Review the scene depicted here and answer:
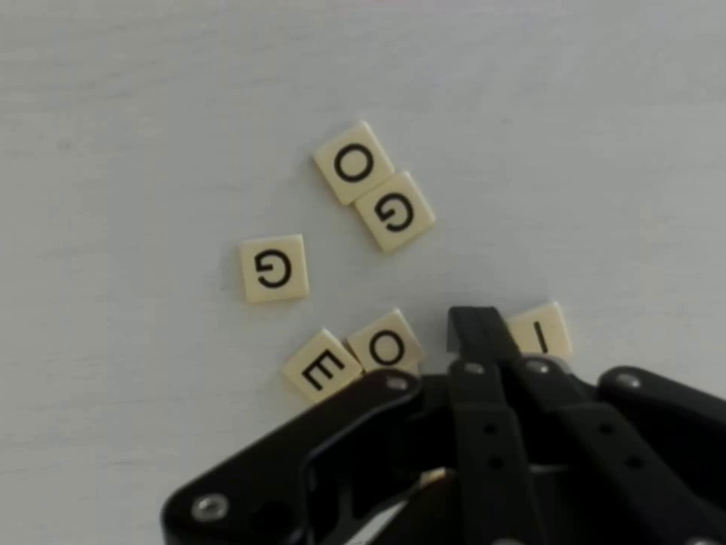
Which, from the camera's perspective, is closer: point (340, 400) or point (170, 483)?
point (340, 400)

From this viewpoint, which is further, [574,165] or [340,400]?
[574,165]

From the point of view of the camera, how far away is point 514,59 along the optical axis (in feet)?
0.555

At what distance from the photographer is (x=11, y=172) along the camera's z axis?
160mm

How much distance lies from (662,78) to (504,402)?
127mm

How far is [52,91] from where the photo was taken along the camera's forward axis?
159 mm

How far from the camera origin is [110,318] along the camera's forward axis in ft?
0.551

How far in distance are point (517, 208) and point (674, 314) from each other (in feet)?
0.217

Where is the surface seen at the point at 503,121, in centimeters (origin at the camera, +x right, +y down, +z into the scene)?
(4.4, -4.7, 17.1)

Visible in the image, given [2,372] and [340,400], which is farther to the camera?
[2,372]

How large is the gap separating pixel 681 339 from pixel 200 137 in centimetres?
16.9

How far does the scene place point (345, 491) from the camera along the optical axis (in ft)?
0.342

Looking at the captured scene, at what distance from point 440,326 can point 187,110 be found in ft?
0.329

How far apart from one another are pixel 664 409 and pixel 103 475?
0.159 metres

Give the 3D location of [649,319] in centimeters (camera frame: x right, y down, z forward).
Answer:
(9.6, 1.6, 18.4)

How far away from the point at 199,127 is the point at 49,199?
0.047 m

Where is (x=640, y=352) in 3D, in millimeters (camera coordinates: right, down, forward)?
(94, 27, 185)

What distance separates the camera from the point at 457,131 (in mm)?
170

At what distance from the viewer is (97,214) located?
164 millimetres

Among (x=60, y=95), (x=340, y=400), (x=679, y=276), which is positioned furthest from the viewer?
(x=679, y=276)

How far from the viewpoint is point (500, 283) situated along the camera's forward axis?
0.177 metres

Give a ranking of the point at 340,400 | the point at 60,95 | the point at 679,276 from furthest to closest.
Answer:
the point at 679,276 > the point at 60,95 > the point at 340,400

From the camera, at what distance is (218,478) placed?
0.303ft
